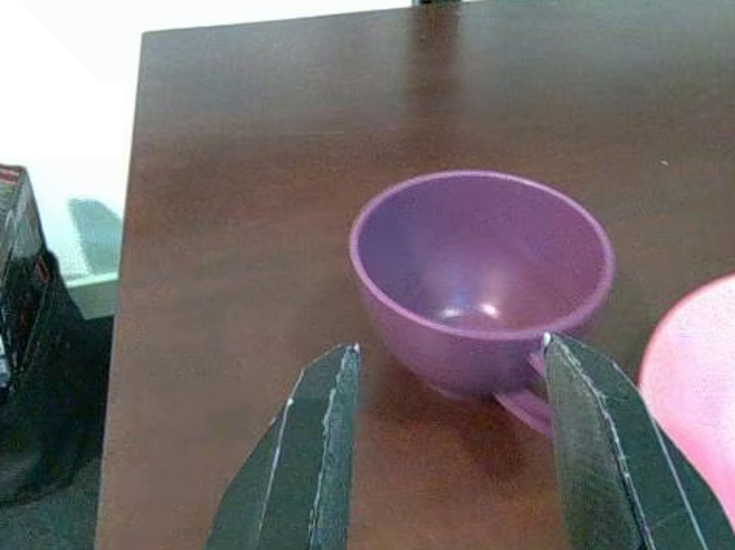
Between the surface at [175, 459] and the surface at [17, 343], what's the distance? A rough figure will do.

69cm

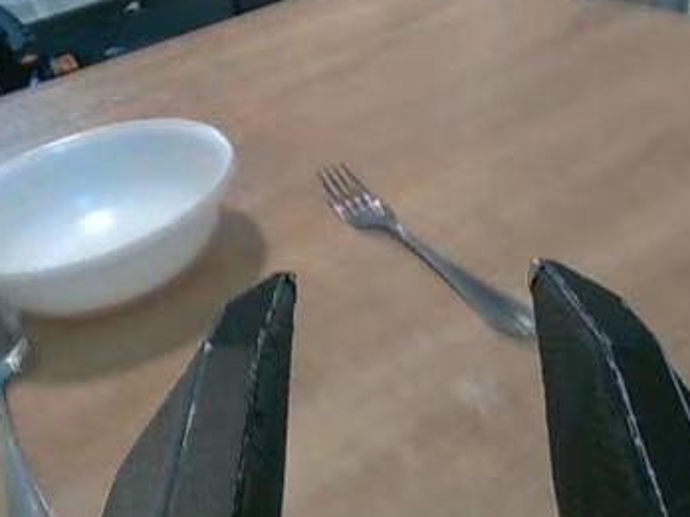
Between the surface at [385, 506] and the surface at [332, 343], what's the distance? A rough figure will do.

8cm

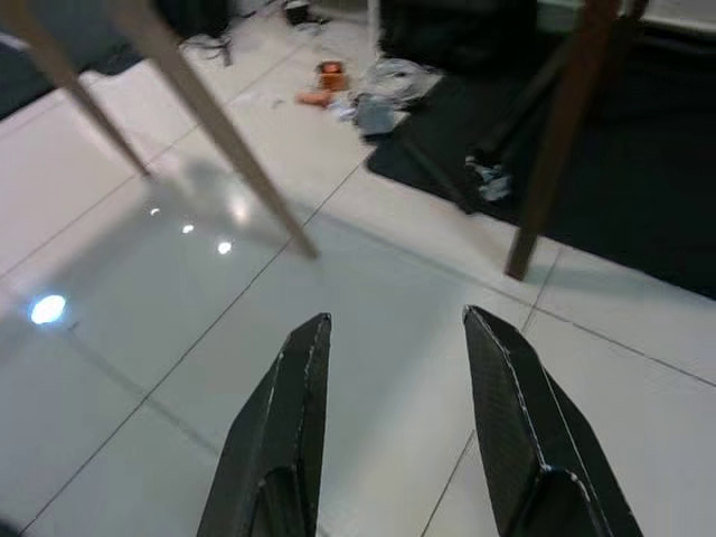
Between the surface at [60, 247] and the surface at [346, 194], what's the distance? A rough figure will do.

70cm

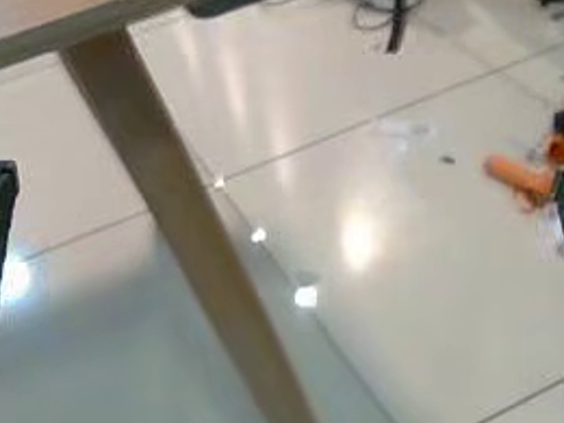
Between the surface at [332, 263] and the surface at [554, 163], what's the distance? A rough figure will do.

36cm

